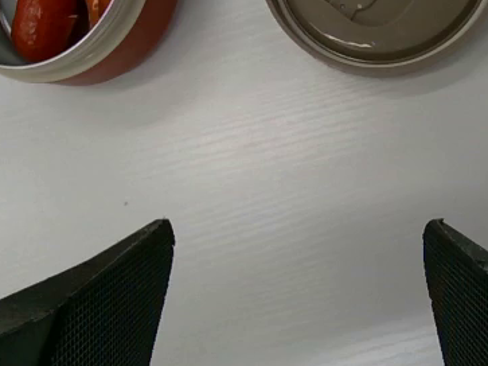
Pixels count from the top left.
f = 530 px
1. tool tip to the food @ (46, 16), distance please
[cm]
18.5 centimeters.
